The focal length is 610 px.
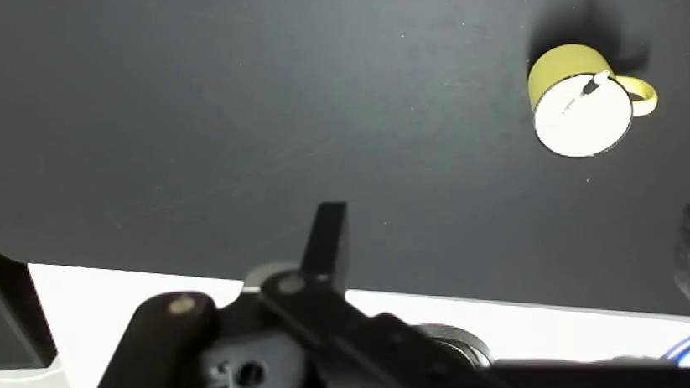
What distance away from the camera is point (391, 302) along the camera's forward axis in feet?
2.943

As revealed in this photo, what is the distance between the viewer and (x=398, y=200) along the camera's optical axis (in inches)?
30.55

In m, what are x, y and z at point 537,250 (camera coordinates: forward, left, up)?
(0.801, -0.256, -0.076)

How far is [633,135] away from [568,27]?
0.161 m

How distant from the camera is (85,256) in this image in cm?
90.2

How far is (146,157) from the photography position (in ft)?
2.566

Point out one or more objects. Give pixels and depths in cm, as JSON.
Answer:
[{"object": "pen", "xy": [594, 85], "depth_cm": 55.5}, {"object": "cup", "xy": [560, 67], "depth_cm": 58.0}, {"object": "handle", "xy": [646, 102], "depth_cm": 57.7}]

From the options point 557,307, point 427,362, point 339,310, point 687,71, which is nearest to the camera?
point 427,362

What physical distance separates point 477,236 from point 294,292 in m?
0.708

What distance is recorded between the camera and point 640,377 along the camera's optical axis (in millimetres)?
93

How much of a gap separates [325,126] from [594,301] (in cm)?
45.7

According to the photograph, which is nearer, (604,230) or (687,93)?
(687,93)

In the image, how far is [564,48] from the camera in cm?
61.2

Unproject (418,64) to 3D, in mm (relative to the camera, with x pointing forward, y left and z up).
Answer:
(659, -81, 141)

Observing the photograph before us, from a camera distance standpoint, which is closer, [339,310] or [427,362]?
[427,362]

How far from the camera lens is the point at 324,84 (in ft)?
2.257

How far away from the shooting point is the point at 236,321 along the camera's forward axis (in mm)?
117

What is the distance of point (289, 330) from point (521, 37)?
1.906 feet
